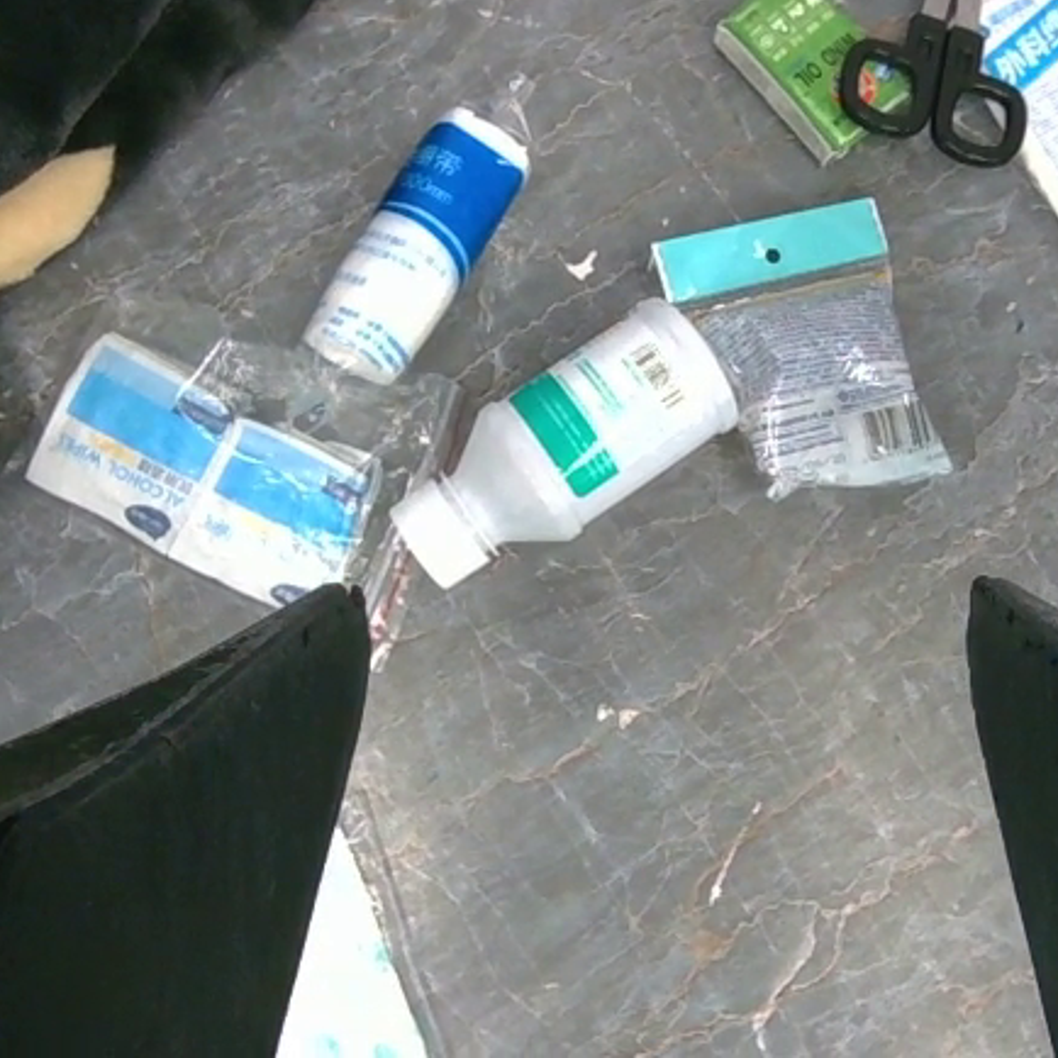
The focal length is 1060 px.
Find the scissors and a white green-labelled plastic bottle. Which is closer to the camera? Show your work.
Scissors: pixel (937, 57), depth: about 33.6 cm
White green-labelled plastic bottle: pixel (620, 410), depth: about 29.1 cm
Comparison: 29.1 < 33.6
Closer to the camera: white green-labelled plastic bottle
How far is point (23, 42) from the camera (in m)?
0.255
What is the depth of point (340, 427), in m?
0.309
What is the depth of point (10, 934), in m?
0.069
